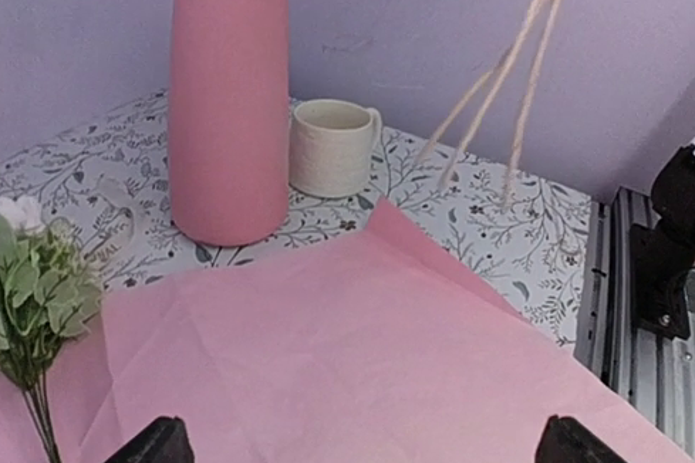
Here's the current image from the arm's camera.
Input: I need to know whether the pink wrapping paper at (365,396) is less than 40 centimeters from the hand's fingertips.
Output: Yes.
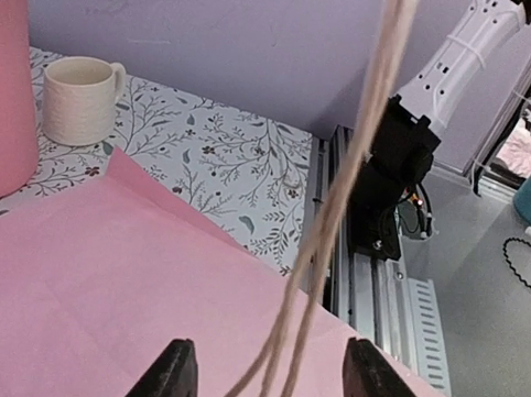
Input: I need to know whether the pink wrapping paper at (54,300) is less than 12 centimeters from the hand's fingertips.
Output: No.
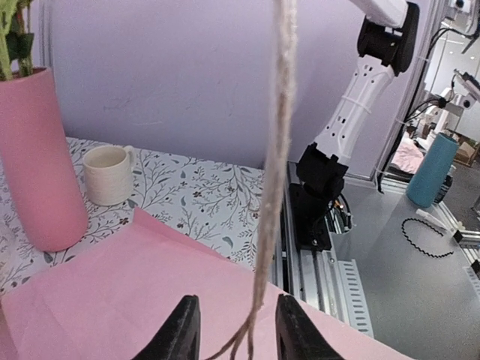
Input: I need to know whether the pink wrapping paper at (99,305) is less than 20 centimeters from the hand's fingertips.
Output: No.
